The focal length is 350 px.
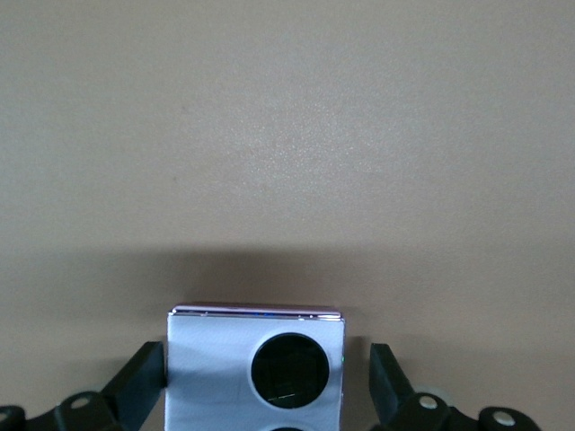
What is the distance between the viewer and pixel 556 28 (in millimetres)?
159

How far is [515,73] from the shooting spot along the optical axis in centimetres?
15.9

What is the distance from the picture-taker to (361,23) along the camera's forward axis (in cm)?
15.5

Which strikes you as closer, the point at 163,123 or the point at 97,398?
the point at 97,398

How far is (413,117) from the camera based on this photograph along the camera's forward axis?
158mm

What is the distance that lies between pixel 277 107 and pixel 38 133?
105mm

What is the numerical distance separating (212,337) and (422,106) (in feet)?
0.449

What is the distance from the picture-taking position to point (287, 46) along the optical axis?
0.506 ft

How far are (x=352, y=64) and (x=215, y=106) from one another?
0.064 meters

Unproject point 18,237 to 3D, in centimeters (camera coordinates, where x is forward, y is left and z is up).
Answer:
(15.2, 12.0, -0.8)

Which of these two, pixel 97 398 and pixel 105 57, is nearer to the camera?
pixel 97 398

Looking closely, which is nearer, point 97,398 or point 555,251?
point 97,398

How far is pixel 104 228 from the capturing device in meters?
0.153

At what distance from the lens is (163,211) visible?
6.08 inches

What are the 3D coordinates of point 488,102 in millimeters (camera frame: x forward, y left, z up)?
(159, -91, 54)

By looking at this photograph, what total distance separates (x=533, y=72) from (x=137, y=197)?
0.189 metres

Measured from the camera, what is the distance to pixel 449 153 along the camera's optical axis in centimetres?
15.9

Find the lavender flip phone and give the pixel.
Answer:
[256, 368]
